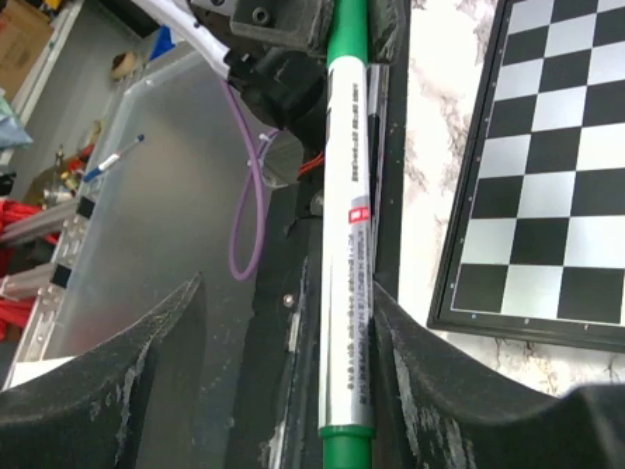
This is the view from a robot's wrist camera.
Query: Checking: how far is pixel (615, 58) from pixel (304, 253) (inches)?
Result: 11.9 in
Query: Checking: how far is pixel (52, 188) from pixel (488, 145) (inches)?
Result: 82.8 in
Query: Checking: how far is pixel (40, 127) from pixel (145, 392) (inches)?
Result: 103.3 in
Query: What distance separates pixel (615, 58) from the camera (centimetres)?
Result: 39.7 cm
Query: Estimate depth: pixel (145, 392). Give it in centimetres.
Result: 9.0 cm
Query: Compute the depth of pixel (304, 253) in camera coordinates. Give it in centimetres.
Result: 53.1 cm
